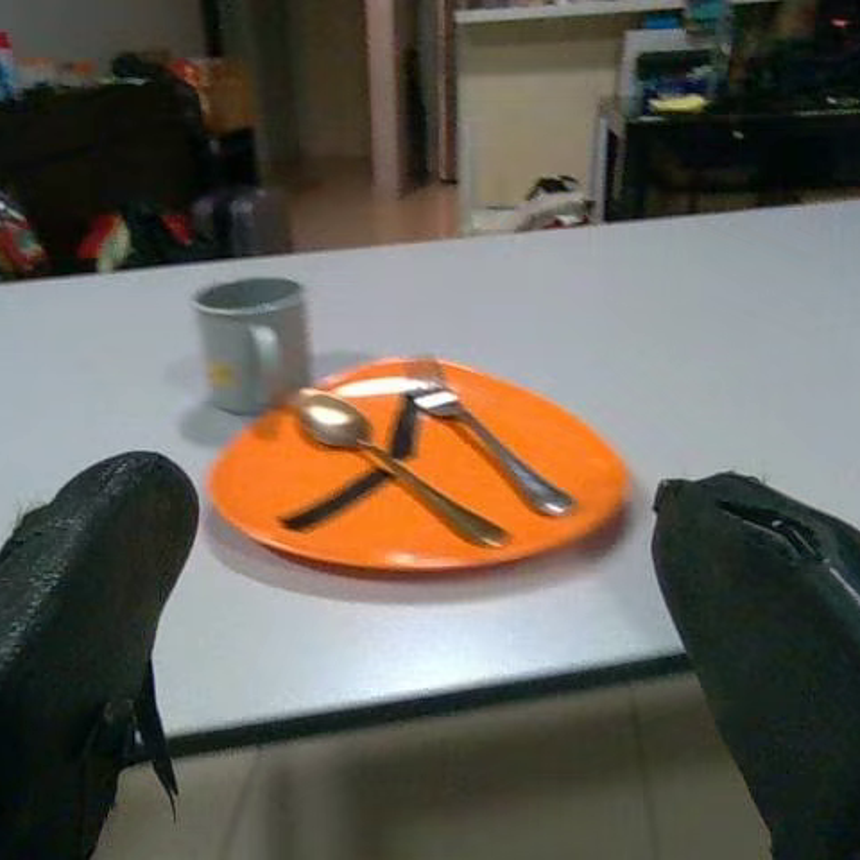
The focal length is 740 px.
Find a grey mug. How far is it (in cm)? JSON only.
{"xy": [253, 343], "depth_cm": 45.2}
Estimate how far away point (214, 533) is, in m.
0.375
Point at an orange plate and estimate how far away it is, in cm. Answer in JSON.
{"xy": [574, 486], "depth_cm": 39.1}
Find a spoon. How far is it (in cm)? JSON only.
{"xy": [375, 450], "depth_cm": 42.1}
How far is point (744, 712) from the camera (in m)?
0.079
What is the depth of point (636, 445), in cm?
43.5
